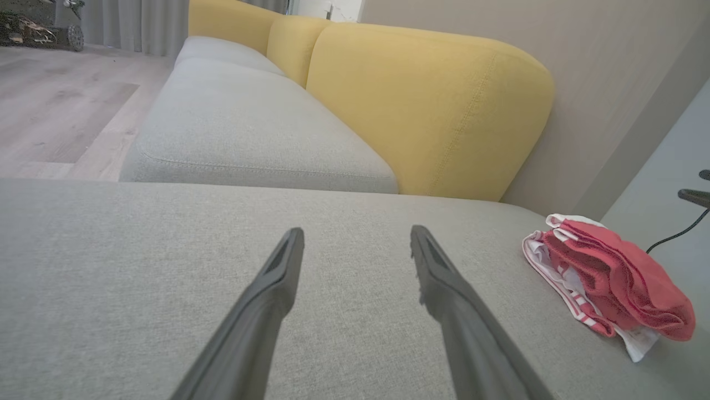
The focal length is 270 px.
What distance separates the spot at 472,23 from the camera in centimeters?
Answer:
~91.0 cm
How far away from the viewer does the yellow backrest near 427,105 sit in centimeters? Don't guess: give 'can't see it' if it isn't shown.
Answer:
~65.2 cm
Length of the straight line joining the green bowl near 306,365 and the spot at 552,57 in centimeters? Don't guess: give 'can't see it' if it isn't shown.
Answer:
can't see it
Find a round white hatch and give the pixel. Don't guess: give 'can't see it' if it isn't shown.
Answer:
can't see it
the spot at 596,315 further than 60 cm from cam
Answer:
no
